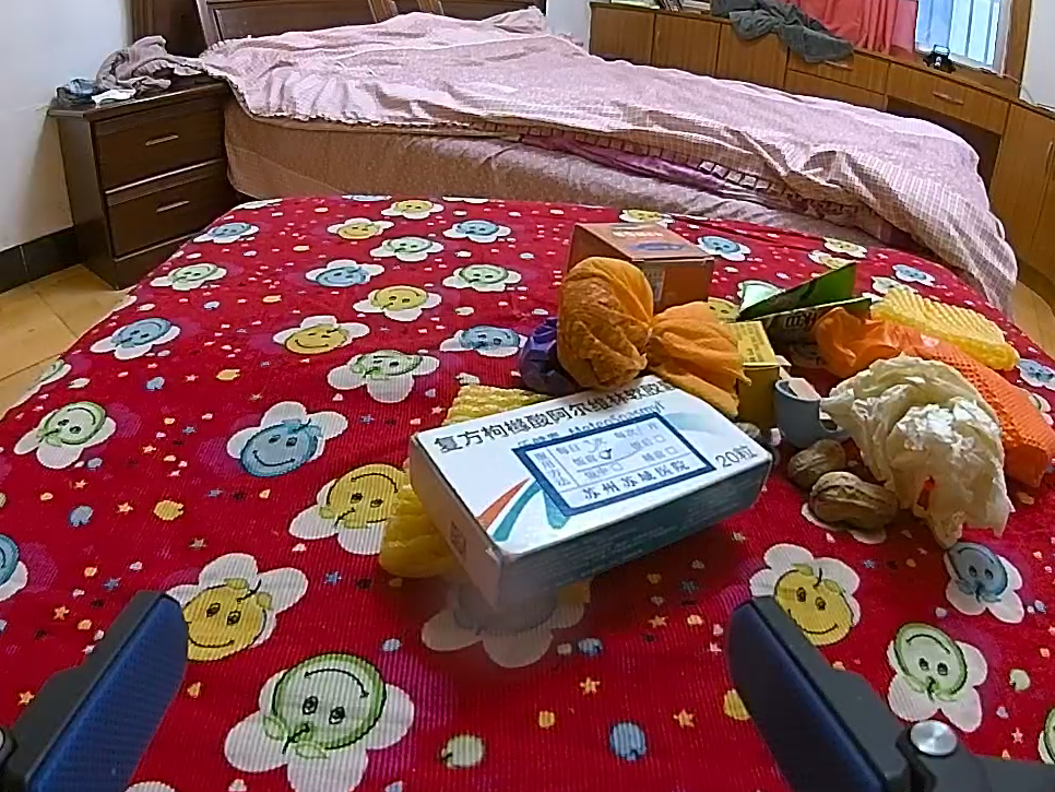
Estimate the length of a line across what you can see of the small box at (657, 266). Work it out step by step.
Real size ≈ 6.4 cm
Opposite edges: (575, 229), (709, 290)
Size in pixels = √((709 − 575)² + (290 − 229)²) = 147 px
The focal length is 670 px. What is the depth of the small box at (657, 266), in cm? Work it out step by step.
Distance = focal length × real size ÷ size in pixels = 670 × 6.4 ÷ 147 = 29.2 cm
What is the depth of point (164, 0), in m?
1.67
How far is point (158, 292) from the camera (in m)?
0.33
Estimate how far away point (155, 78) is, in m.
1.58
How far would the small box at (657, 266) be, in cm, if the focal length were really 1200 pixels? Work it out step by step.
Distance = focal length × real size ÷ size in pixels = 1200 × 6.4 ÷ 147 = 52.2 cm
